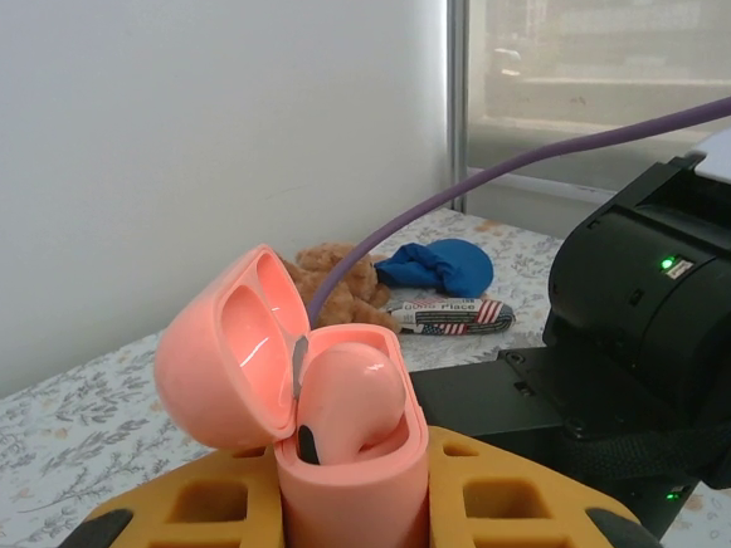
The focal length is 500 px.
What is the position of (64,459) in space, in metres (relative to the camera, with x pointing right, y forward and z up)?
(-0.308, 0.493, -0.190)

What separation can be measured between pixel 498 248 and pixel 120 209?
23.63 inches

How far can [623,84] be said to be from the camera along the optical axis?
0.821 meters

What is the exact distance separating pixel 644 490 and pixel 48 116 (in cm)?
67.2

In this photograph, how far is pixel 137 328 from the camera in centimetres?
72.2

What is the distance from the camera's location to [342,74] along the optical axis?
32.71 inches

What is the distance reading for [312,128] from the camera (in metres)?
0.823

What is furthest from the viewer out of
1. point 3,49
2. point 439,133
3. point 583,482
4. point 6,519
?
point 439,133

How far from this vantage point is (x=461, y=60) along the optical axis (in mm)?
940

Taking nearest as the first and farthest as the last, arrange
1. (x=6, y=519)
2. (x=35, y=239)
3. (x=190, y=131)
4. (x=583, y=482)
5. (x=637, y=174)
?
(x=583, y=482) → (x=6, y=519) → (x=35, y=239) → (x=190, y=131) → (x=637, y=174)

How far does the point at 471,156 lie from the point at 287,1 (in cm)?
51.9

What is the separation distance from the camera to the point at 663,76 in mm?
775

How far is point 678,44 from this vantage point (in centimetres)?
74.7

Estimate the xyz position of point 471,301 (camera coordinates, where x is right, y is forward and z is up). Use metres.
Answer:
(0.137, 0.650, -0.035)

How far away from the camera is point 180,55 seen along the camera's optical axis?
64.9 centimetres

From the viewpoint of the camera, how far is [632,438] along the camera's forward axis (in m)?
0.158

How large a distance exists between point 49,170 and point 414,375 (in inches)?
23.59

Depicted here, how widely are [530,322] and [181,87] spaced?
22.18 inches

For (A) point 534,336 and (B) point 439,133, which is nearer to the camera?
(A) point 534,336

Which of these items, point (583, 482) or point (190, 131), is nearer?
point (583, 482)

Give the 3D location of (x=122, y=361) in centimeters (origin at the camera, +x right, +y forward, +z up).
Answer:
(-31.9, 63.8, -11.5)

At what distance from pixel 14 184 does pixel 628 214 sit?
0.647 meters

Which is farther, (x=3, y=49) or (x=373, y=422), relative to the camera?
(x=3, y=49)
